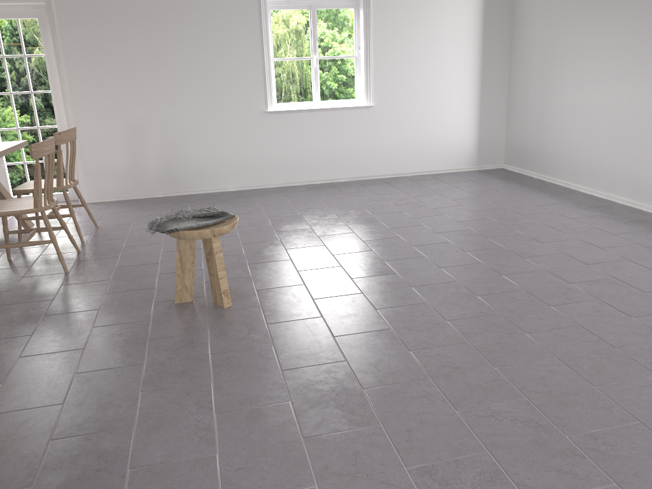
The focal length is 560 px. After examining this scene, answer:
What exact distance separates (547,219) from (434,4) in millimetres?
3028

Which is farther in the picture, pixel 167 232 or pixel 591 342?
pixel 167 232

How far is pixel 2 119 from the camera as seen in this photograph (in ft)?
19.2

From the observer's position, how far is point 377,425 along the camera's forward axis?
2.12 m

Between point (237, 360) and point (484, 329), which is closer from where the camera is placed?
point (237, 360)

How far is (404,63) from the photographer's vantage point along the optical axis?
6.44m

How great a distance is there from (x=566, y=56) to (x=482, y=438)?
16.0 ft

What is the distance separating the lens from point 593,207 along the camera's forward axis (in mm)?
5044

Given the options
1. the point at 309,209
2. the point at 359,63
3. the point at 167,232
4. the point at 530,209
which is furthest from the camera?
the point at 359,63

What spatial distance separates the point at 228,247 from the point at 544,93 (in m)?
3.96

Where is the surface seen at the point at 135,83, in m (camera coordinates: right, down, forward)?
(-1.98, -1.67, 5.86)

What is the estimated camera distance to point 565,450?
194 cm

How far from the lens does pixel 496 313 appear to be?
302 cm

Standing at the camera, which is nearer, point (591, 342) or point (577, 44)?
point (591, 342)

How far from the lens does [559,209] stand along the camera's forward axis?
5.03m

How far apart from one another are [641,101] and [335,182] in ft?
10.5

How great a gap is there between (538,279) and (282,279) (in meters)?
1.59

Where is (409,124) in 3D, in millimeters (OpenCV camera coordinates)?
(987, -1415, 6659)

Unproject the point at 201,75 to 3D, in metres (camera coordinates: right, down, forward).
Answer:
(-1.32, -1.79, 5.98)

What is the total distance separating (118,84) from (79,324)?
139 inches

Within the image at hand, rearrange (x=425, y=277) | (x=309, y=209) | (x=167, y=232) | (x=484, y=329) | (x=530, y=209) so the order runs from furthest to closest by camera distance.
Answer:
(x=309, y=209) → (x=530, y=209) → (x=425, y=277) → (x=167, y=232) → (x=484, y=329)

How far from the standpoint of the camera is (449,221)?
15.7ft

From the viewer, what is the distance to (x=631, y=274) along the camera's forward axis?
3.47m
